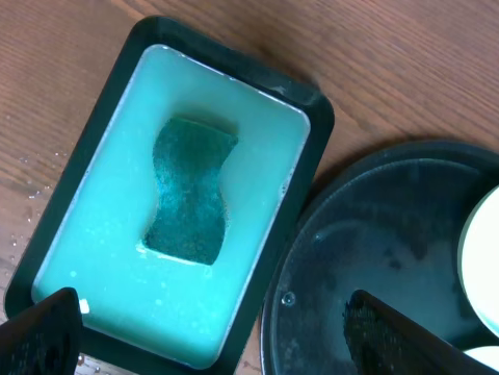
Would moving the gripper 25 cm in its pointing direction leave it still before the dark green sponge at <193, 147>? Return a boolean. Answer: False
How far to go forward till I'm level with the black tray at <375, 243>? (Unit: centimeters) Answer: Roughly 20.2 cm
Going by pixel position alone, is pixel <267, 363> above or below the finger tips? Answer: Below
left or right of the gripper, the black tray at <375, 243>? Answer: Right
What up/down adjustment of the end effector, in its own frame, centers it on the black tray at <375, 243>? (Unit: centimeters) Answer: 12.1 cm down
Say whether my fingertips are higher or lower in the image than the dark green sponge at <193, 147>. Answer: Lower
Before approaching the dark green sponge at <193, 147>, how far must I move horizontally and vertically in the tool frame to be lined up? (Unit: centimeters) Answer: 1.6 cm left / 2.2 cm down
